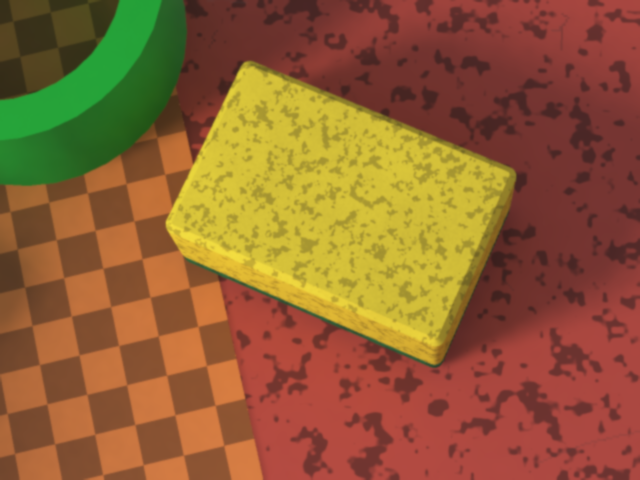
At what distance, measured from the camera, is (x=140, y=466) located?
498mm

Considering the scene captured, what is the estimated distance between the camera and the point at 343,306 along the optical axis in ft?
1.528

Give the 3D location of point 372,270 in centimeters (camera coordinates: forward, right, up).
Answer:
(46.6, 1.5, -0.9)

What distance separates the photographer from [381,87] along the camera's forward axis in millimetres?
522

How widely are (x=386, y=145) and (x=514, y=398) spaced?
0.287 ft

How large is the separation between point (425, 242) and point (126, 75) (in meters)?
0.099

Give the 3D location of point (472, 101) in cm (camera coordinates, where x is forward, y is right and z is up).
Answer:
(51.9, 4.8, 4.4)

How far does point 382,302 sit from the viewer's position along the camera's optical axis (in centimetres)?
46.3

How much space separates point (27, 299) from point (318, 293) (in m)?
0.102

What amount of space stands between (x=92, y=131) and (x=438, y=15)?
0.389 ft

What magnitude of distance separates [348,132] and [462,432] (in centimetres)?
9.7

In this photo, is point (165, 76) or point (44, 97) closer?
point (44, 97)

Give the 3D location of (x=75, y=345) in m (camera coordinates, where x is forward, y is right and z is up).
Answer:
(0.508, -0.075, -0.033)

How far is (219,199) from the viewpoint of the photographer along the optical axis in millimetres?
473

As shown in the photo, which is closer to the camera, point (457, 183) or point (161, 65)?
point (457, 183)

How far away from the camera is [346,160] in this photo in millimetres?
474

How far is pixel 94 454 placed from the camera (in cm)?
49.9

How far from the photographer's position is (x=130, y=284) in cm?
51.1

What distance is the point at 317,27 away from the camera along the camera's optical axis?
528 millimetres

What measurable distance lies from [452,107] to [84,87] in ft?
0.387
